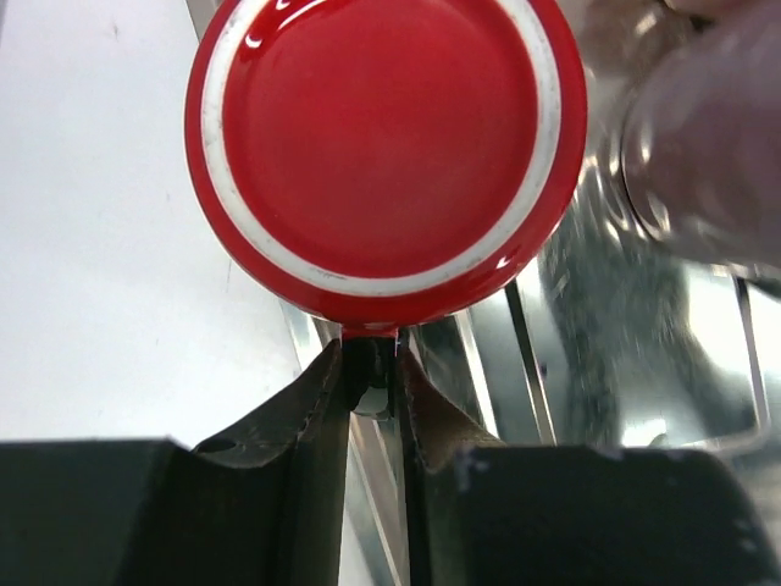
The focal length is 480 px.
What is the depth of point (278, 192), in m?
0.117
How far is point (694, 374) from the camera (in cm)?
18.9
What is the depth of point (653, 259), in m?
0.183
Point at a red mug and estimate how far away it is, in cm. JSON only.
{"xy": [386, 147], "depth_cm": 11.5}
